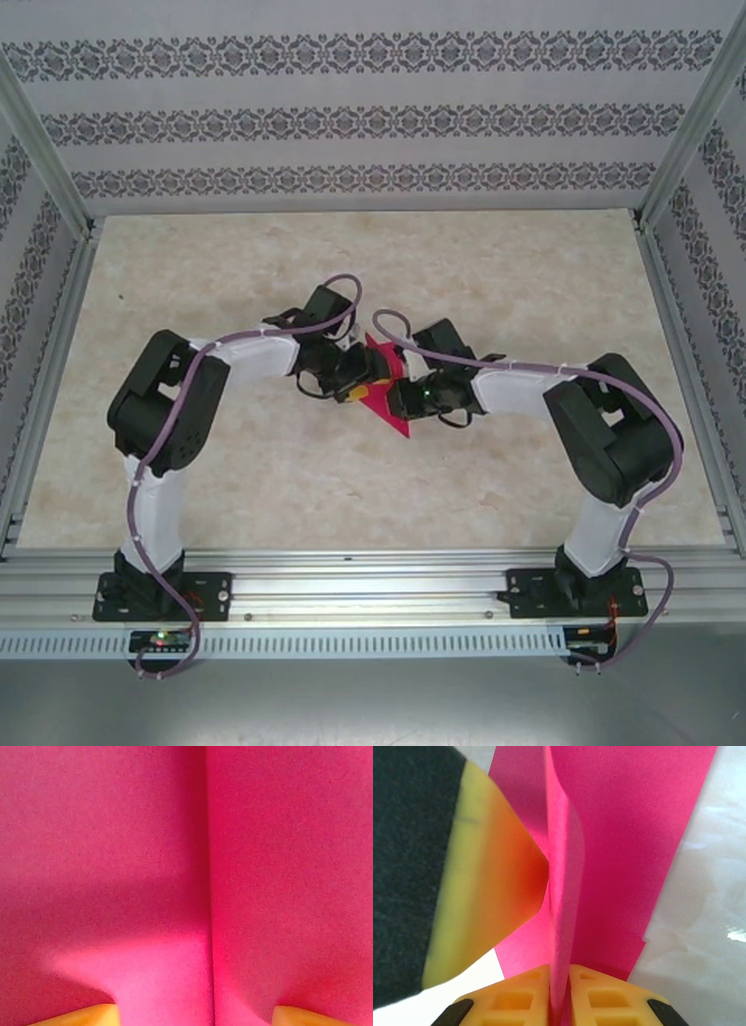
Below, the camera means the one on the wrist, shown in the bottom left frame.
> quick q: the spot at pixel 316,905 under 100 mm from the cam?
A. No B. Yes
B.
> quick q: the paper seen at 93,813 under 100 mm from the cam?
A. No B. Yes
B.
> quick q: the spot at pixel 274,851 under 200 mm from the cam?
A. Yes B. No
A.
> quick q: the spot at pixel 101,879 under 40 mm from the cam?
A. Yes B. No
B.
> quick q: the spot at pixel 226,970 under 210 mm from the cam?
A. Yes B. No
A.
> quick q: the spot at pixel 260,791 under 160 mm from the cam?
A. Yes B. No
A.
